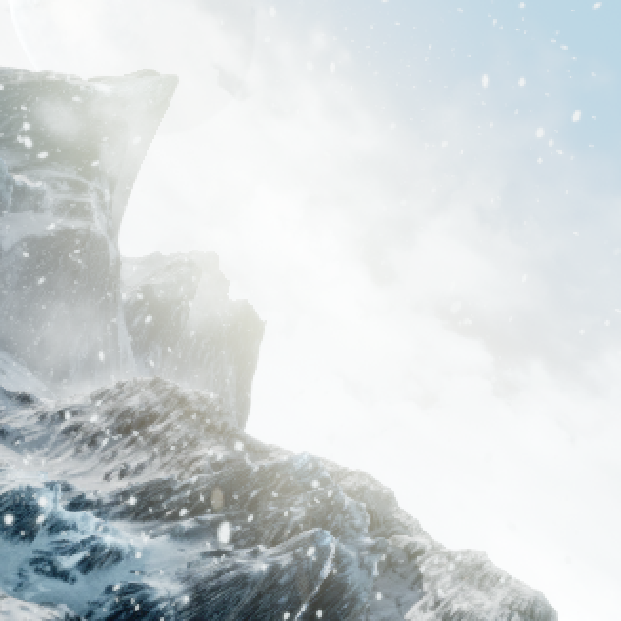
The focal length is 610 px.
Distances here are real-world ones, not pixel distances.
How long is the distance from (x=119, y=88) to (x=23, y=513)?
6562 cm

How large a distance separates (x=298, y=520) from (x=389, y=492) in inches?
236

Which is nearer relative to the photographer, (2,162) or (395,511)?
(395,511)

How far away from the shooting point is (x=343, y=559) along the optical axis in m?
15.9

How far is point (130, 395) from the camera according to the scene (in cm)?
2291

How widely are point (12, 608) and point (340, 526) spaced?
880 cm

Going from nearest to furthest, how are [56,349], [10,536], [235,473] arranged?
1. [10,536]
2. [235,473]
3. [56,349]

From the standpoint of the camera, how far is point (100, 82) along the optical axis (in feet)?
224

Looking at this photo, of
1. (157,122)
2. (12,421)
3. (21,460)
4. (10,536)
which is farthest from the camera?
(157,122)

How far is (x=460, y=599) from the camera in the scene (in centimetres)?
1592

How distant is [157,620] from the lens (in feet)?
41.1

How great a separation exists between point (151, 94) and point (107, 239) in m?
26.0

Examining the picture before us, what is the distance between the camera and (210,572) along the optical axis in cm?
1402

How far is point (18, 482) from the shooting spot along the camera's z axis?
41.2 ft

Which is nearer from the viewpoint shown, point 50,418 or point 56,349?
point 50,418

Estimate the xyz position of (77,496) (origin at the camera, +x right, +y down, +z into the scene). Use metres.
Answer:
(-5.84, 4.53, 15.50)

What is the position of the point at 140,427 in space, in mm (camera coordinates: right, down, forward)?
(-6033, 3999, 21695)

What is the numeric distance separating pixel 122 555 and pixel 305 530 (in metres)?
4.92

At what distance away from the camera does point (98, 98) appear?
64.5 metres

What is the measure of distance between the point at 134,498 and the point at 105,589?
12.2ft

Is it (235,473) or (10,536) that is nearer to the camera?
(10,536)

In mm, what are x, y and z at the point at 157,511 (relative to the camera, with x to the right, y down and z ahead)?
(-3954, 5036, 15996)

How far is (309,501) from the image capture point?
17.4 meters
